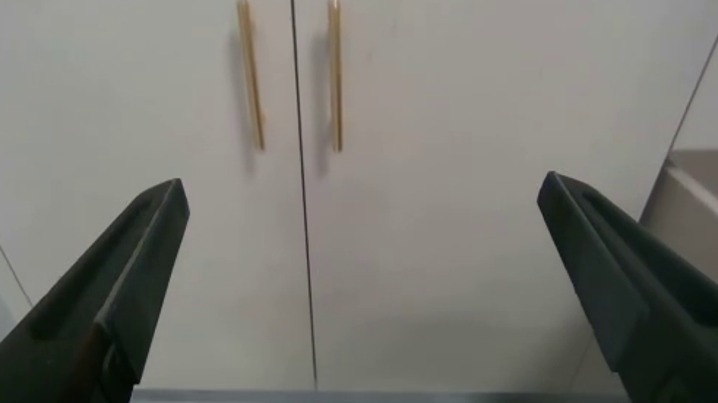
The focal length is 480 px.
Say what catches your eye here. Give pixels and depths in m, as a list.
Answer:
- white cupboard doors (449, 237): 0.589 m

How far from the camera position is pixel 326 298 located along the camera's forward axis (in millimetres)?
638

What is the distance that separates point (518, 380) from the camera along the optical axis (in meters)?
0.738

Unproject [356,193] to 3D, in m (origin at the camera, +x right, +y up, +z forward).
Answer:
(-0.005, 0.008, 0.550)

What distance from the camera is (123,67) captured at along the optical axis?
459mm

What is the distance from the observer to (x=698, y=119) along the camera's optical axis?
0.513 m

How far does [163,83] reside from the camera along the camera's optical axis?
18.48 inches

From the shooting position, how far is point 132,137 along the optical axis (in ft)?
1.634

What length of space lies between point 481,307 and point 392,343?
0.140 meters

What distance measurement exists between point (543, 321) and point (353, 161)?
0.374 m

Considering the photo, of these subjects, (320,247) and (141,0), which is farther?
(320,247)

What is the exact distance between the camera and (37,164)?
0.510 metres

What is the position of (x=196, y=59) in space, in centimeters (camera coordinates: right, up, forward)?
(-16.1, 14.0, 45.8)

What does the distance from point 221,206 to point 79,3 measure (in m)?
0.250

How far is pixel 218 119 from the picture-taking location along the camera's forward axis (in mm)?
492

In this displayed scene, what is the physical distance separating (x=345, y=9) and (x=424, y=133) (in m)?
0.152

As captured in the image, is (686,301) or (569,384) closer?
(686,301)

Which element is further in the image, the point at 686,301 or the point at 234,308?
the point at 234,308
